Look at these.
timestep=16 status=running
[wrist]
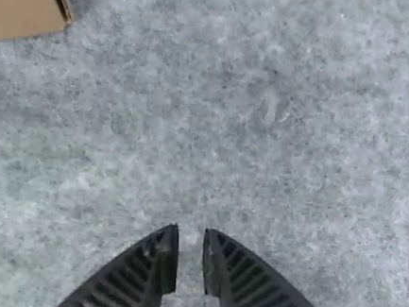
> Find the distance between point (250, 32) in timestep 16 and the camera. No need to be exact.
That's 0.21 m.
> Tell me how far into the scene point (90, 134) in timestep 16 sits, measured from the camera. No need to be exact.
Looks like 0.20 m.
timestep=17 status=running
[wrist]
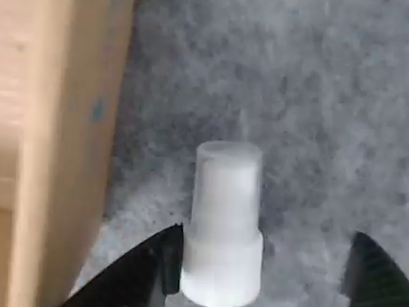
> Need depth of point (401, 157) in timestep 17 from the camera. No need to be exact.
That's 0.12 m.
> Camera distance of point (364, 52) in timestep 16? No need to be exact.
Somewhere near 0.22 m.
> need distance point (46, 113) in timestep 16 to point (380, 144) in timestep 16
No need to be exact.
About 0.16 m apart.
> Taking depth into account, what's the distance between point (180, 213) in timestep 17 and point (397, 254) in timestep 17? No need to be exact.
Close to 0.07 m.
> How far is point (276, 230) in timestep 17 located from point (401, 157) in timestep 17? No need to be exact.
Somewhere around 0.04 m.
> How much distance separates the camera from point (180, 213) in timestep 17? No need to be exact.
Close to 0.13 m.
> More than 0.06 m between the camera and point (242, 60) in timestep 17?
yes
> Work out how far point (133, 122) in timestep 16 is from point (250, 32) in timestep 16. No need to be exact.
My estimate is 0.07 m.
